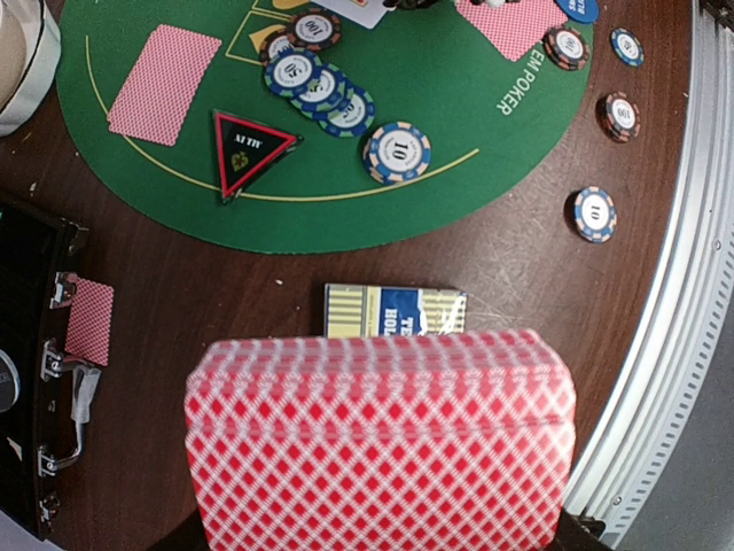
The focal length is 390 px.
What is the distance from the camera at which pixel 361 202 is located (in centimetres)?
25.2

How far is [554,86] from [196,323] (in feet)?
1.065

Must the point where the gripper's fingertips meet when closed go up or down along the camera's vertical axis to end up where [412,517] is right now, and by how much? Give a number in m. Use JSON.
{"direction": "up", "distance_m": 0.016}

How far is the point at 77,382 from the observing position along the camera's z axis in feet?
0.769

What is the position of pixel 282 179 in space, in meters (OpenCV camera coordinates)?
(-0.063, -0.071, 0.245)

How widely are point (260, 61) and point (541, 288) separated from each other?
0.264 meters

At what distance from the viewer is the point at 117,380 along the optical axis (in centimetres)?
24.8

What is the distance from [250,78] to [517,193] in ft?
0.686

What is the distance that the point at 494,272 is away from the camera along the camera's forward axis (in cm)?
26.7

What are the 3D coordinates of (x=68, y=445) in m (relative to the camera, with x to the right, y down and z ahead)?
(-0.272, 0.140, 0.245)

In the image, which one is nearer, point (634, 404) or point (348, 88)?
point (348, 88)

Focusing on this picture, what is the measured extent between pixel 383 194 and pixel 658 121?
0.274 metres

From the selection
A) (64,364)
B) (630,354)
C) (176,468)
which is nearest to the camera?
(64,364)

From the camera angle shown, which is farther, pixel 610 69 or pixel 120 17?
pixel 610 69

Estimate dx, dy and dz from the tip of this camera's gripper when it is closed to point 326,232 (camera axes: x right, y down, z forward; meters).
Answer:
(-0.034, -0.089, 0.158)

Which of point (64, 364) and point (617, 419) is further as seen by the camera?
point (617, 419)

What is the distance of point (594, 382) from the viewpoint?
28.4cm

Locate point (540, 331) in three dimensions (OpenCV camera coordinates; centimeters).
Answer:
(12.4, 3.4, 27.4)

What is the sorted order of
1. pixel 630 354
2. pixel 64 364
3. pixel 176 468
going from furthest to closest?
pixel 630 354 → pixel 176 468 → pixel 64 364

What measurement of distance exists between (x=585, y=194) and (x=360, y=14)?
0.217m

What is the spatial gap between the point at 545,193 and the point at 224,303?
24.5 cm

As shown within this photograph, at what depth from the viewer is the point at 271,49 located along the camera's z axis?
232mm

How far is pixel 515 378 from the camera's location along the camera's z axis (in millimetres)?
54

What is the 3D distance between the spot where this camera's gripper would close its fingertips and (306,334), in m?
0.174

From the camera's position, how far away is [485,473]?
5.4cm

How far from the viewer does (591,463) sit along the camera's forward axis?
0.291m

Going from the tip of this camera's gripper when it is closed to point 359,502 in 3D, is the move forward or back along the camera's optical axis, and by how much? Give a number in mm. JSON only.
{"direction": "back", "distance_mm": 40}
